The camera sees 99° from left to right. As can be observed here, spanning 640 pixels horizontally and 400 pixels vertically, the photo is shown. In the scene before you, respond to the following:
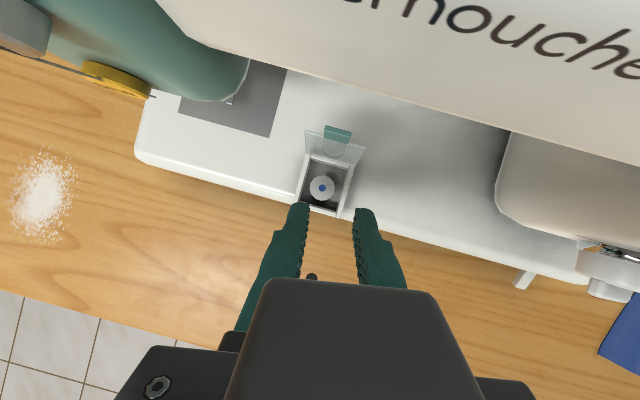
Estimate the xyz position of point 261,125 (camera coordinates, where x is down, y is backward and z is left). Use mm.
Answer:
(-63, -229, 49)

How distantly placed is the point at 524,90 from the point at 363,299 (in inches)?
2.39

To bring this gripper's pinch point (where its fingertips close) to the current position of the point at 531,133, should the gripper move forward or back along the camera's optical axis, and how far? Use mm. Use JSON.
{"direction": "back", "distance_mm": 80}

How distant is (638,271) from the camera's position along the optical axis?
14.8 cm

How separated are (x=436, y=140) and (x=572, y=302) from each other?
0.835 ft

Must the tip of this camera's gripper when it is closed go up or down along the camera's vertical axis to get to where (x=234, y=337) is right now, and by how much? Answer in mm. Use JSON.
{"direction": "down", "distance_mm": 25}

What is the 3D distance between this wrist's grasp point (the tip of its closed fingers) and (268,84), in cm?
13.3

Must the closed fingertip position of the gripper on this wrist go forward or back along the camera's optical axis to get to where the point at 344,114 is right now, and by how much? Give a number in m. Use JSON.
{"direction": "forward", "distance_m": 0.060}

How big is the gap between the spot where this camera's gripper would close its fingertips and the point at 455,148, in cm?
13.3

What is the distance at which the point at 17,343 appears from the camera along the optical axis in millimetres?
1120

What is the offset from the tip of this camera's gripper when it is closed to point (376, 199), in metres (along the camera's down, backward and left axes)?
(-0.011, -0.062, -0.041)

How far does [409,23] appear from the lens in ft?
0.169

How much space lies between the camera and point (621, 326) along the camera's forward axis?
11.79 inches

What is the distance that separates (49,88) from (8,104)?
0.164 feet

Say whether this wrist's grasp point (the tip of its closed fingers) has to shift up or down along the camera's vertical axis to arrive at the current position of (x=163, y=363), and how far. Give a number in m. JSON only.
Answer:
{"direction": "down", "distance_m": 0.022}

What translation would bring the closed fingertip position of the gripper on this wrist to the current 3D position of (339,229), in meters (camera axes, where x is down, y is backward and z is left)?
(0.022, -0.134, -0.015)

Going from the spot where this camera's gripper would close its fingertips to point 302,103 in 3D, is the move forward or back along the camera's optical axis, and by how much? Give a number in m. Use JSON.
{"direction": "forward", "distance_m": 0.060}

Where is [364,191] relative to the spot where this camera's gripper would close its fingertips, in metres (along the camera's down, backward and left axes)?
(-0.018, -0.062, -0.031)

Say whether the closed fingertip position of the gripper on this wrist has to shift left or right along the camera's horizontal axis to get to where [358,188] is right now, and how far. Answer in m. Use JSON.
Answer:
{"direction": "right", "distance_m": 0.026}

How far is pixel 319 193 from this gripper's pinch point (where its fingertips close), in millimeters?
54
